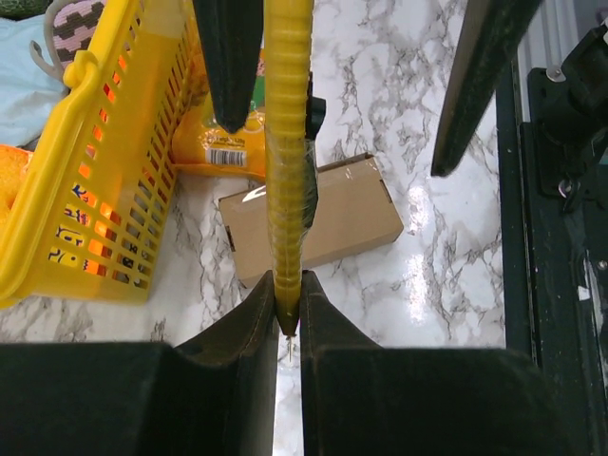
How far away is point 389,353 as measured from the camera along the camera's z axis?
0.108ft

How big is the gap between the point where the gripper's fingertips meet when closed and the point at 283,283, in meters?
0.040

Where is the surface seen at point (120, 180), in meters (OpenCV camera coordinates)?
(-0.157, -0.043, 0.311)

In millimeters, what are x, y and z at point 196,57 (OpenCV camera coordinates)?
(-135, -213, 450)

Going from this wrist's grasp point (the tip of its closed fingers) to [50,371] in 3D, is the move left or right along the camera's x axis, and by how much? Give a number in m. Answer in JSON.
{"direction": "left", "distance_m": 0.016}

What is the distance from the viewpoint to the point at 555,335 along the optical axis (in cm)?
40.7

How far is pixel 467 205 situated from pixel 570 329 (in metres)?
0.176

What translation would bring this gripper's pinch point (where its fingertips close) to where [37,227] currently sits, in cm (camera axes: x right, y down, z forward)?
(-13.9, -2.1, 5.0)

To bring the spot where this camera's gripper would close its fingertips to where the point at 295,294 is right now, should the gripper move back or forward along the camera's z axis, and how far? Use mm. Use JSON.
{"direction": "back", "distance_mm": 36}

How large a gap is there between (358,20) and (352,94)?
14.0cm

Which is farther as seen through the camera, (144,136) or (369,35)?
(369,35)

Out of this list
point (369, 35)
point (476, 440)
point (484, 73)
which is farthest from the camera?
point (369, 35)

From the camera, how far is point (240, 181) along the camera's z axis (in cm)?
46.9

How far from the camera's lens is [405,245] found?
441 millimetres

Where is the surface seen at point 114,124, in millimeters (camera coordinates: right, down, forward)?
(-150, -84, 287)

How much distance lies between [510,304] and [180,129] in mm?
424

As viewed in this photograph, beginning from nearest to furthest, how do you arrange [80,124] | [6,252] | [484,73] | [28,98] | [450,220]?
[484,73]
[6,252]
[80,124]
[28,98]
[450,220]

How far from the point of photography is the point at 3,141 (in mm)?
313

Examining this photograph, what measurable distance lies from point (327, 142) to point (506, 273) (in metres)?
0.273

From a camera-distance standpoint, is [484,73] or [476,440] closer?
[476,440]

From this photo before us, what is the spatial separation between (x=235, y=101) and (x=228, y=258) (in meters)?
0.352

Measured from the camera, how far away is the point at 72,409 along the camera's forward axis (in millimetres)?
30

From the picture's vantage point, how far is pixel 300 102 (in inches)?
3.04

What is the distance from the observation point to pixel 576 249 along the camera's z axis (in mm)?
438

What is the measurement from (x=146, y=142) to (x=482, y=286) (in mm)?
390

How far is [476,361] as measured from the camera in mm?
33

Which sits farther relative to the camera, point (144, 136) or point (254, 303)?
point (144, 136)
